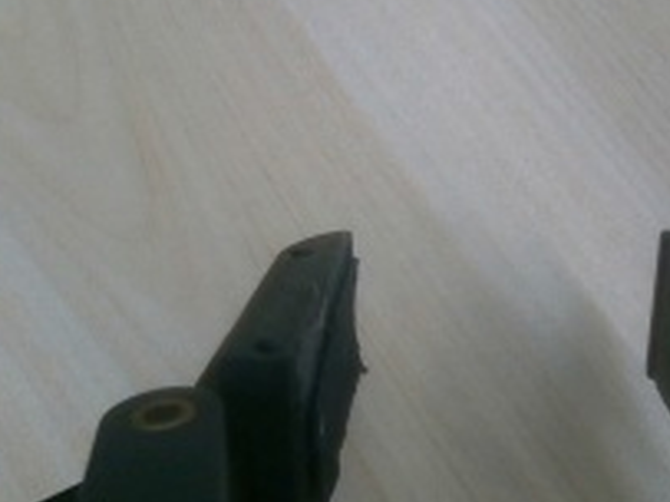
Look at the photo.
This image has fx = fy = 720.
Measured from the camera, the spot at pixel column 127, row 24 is 6.2 inches away.
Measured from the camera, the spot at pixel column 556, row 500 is 4.7 inches away.
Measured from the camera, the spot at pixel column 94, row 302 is 5.7 inches away.
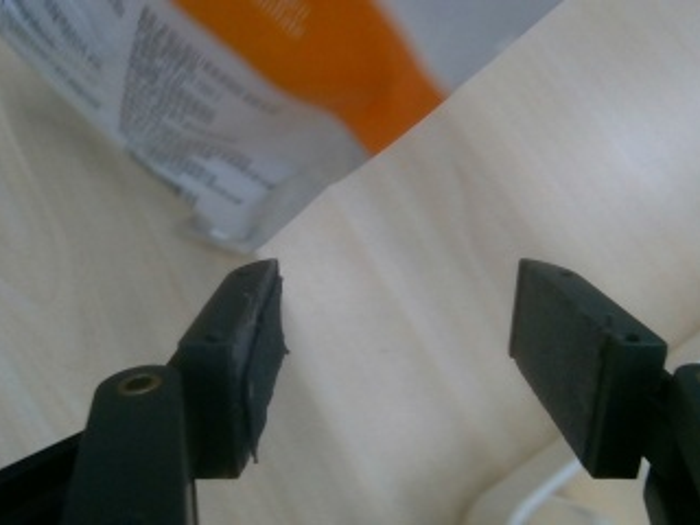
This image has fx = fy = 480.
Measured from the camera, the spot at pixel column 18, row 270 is 7.4 inches away.
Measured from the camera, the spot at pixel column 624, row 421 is 2.6 inches away.
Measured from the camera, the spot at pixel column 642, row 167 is 10.3 inches away.
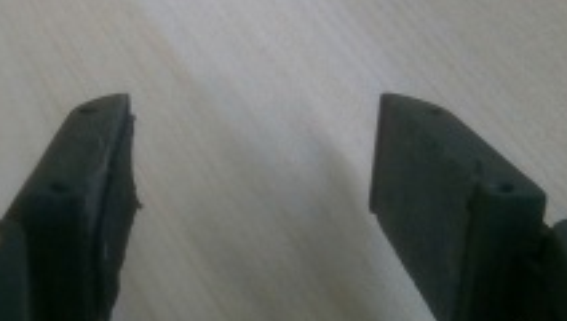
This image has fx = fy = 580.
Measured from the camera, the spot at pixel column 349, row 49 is 5.4 inches away.
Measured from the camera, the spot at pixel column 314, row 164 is 5.2 inches away.
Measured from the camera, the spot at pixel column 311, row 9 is 5.4 inches away.
